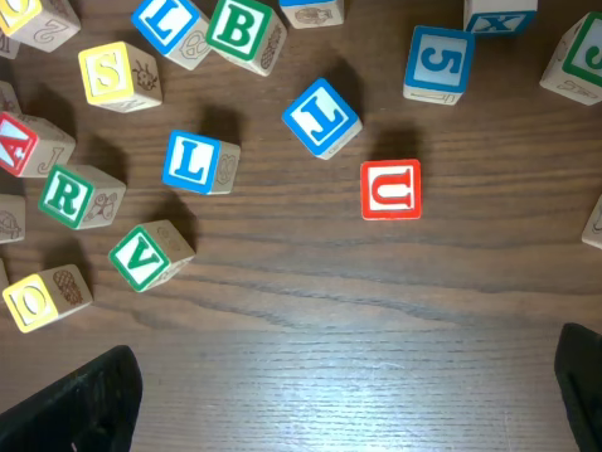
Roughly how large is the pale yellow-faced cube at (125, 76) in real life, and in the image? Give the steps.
Physical span ≈ 4.0 cm
Endpoints: (85, 85), (156, 70)
Span in the image = sqrt((156 - 85)^2 + (85 - 70)^2) = 73 px
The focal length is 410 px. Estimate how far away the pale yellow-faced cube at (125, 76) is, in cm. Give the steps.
Distance = focal length * physical span / span in the image = 410 * 4.0 / 73 = 22.5 cm
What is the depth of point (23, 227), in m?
0.276
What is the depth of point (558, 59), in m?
0.202
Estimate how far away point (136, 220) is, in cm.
26.5
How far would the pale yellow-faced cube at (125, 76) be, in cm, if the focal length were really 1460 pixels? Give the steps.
Distance = focal length * physical span / span in the image = 1460 * 4.0 / 73 = 80.0 cm
